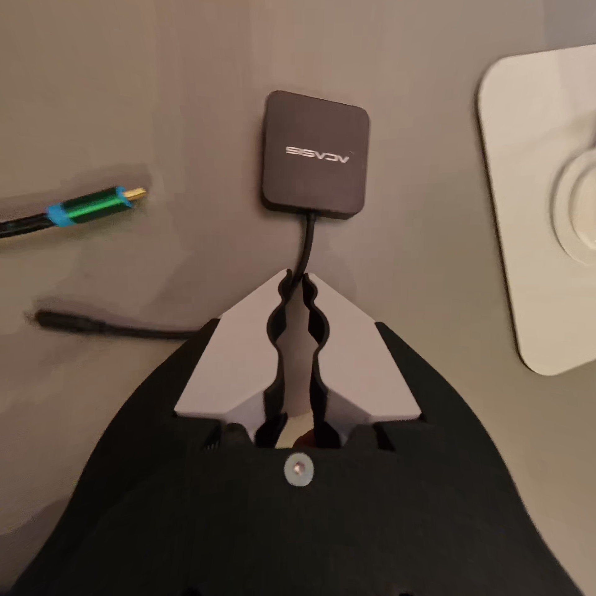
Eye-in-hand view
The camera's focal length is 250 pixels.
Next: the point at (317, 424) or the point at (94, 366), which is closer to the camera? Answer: point at (94, 366)
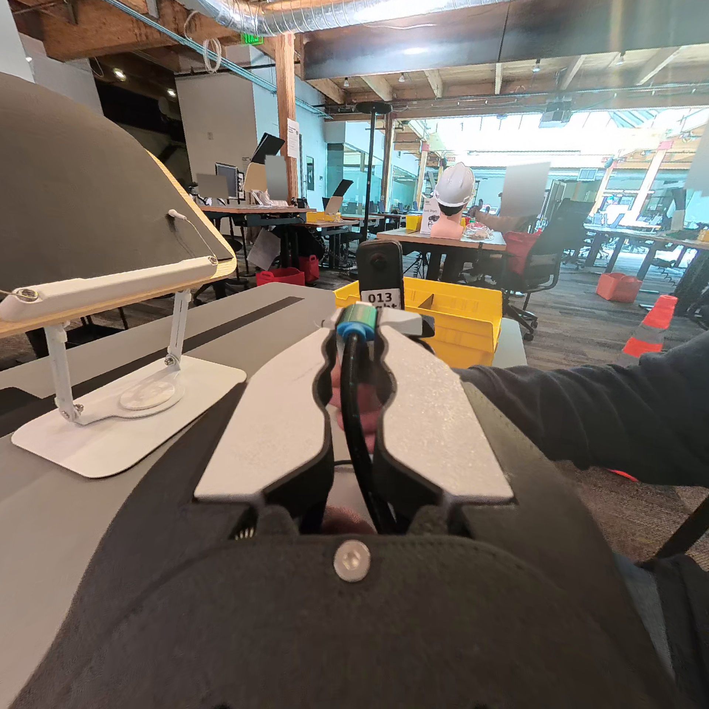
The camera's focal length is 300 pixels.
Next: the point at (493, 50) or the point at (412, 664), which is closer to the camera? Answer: point at (412, 664)
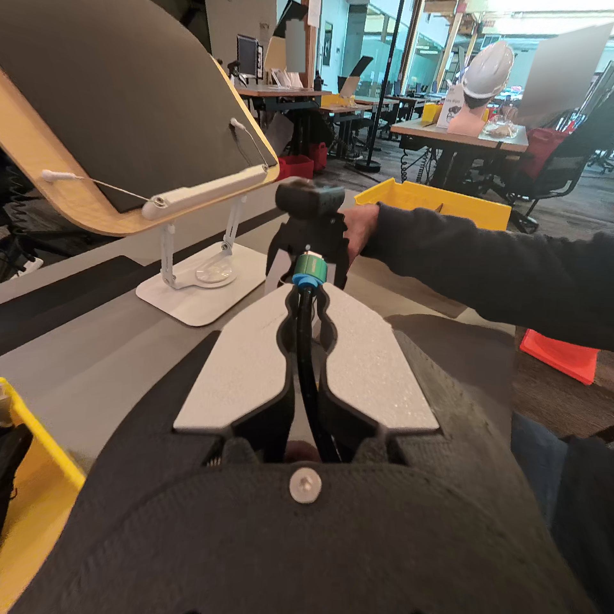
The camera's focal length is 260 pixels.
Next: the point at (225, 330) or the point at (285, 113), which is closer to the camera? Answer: point at (225, 330)
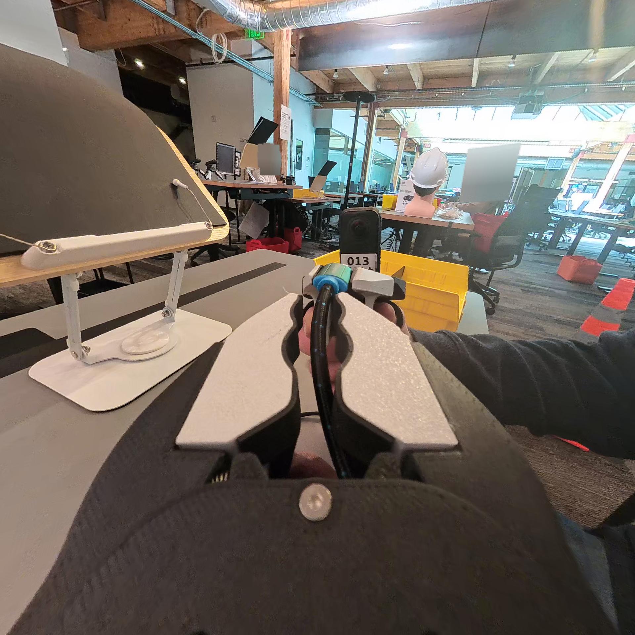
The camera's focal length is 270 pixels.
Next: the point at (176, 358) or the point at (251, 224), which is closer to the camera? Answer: point at (176, 358)
